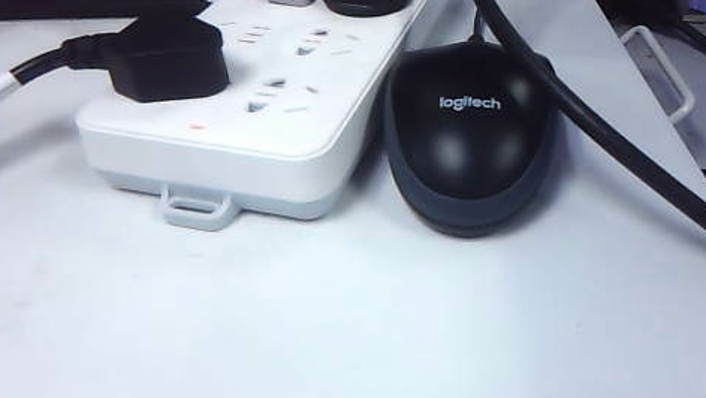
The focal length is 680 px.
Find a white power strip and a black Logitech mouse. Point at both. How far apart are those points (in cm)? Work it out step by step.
White power strip: pixel (272, 144), depth ≈ 21.6 cm
Black Logitech mouse: pixel (468, 124), depth ≈ 21.8 cm
Offset across the image ≈ 6.3 cm
Depth offset = 21.8 − 21.6 = 0.2 cm
Total distance = √(offset across the image² + depth offset²) = √(6.3² + 0.2²) = 6.3 cm
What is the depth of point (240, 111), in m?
0.23
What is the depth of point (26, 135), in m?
0.27
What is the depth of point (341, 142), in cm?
22.6
